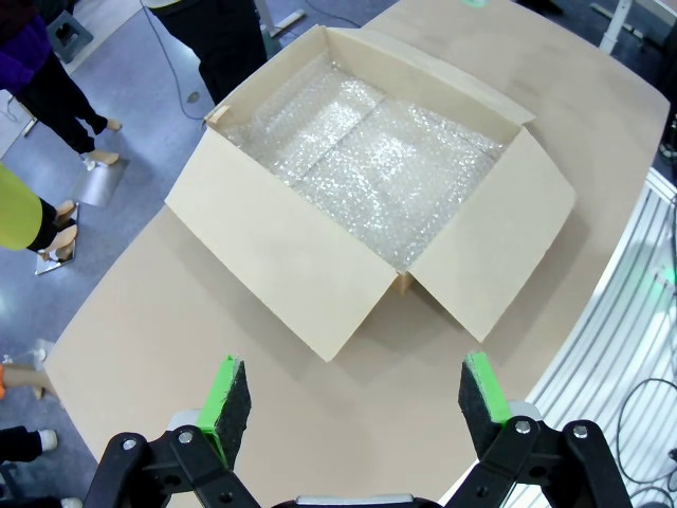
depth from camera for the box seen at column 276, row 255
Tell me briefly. The distance from the camera to the box seen at column 276, row 255 is 0.450 m.
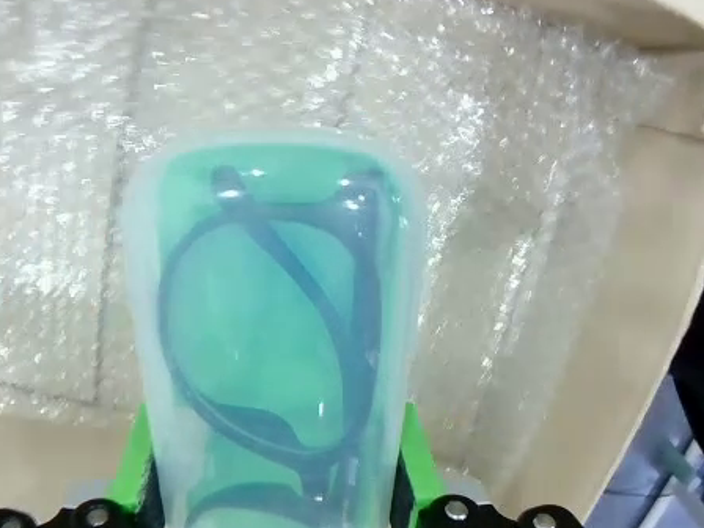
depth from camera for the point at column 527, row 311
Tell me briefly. The distance from the camera to the point at column 527, row 311 is 0.273 m.
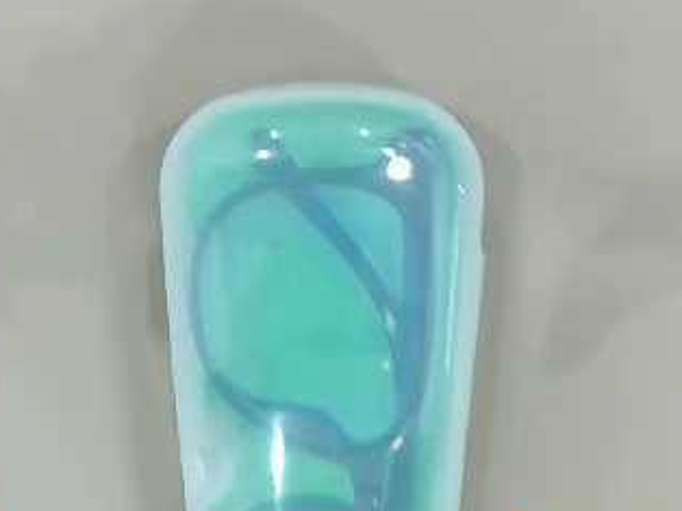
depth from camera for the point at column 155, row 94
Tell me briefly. The distance from the camera to the point at column 155, row 94 is 0.162 m.
